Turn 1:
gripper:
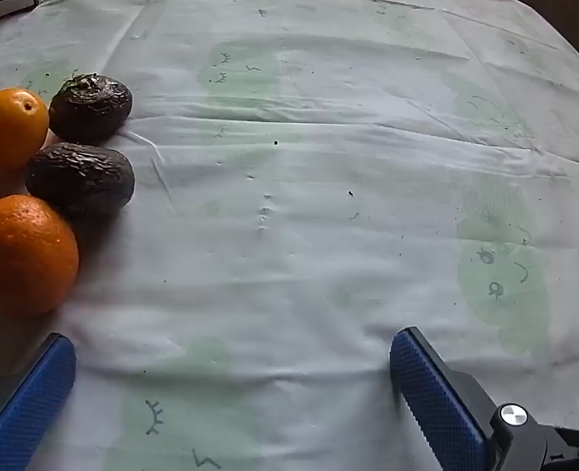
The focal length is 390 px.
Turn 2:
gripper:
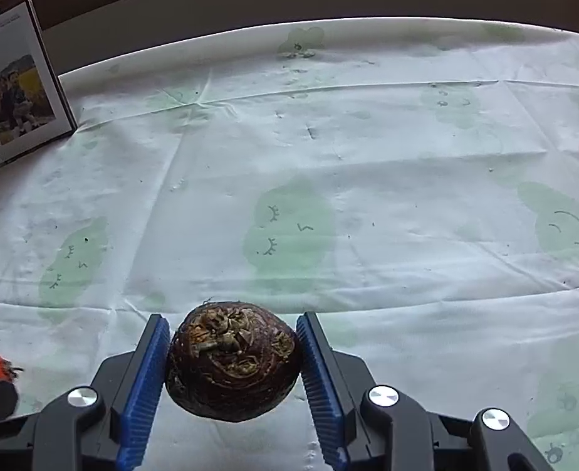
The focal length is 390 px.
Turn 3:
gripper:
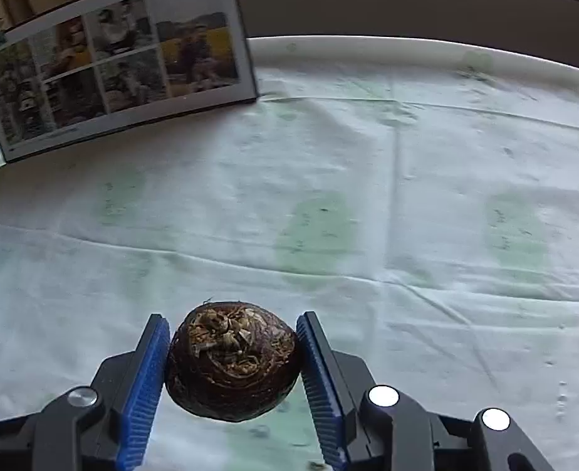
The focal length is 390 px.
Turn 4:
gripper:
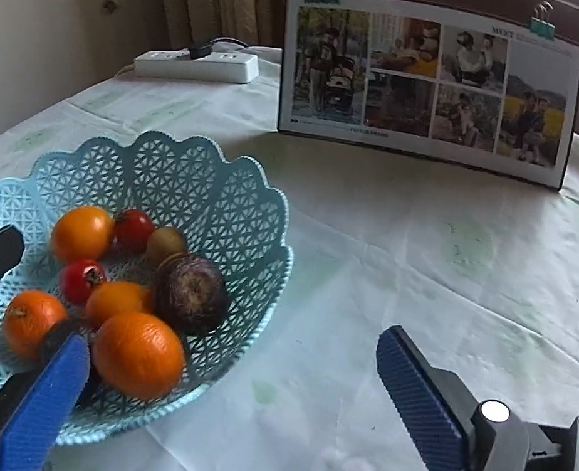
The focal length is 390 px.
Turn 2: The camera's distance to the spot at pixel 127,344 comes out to 15.7 centimeters.
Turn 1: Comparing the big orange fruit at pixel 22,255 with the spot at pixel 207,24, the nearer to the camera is the big orange fruit at pixel 22,255.
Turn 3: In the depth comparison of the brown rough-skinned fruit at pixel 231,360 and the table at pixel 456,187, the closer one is the brown rough-skinned fruit.
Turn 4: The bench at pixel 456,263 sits 24.4 centimeters from the camera.
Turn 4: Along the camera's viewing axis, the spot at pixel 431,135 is 33.1 centimeters out.
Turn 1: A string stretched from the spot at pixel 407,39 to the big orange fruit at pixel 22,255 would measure 27.2 centimeters.
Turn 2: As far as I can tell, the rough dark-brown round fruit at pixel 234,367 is 10.1 centimeters from the camera.
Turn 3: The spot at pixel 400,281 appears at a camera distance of 19.4 centimeters.
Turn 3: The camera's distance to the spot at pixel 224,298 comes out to 19.8 centimeters.
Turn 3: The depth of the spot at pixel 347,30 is 61.7 centimeters.
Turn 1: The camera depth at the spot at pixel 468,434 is 6.9 centimeters.
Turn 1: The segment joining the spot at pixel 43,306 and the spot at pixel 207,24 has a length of 21.4 centimeters.
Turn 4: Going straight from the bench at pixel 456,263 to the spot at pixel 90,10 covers 84.5 centimeters.
